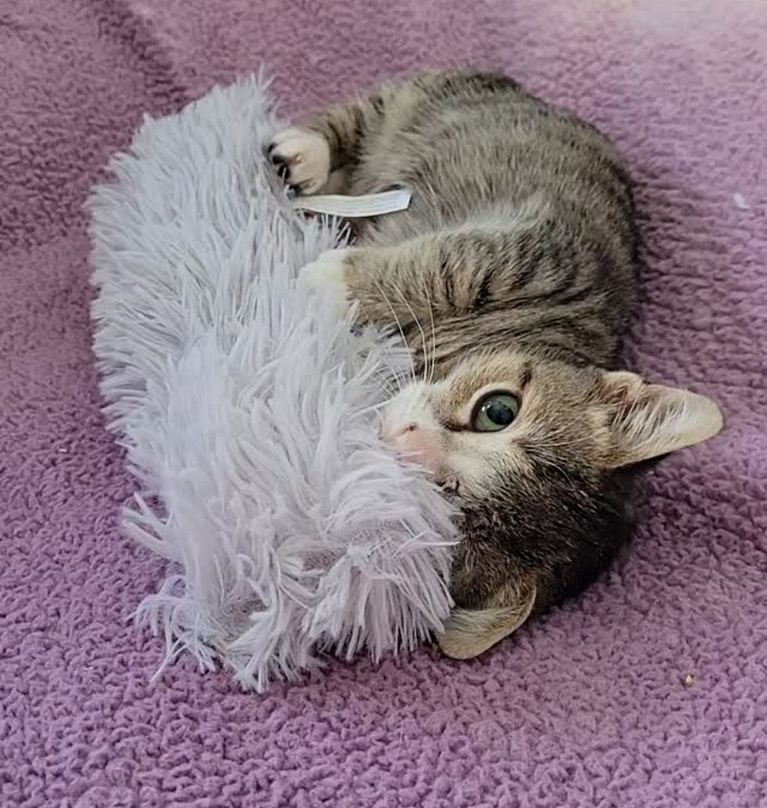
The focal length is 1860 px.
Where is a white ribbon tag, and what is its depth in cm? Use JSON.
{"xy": [356, 203], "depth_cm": 84.5}
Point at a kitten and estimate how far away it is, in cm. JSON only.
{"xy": [500, 326], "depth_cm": 77.5}
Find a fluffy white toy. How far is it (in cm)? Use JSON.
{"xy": [255, 409], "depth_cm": 70.4}
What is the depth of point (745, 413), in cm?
81.6
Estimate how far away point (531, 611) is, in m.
0.72
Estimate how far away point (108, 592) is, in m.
0.71
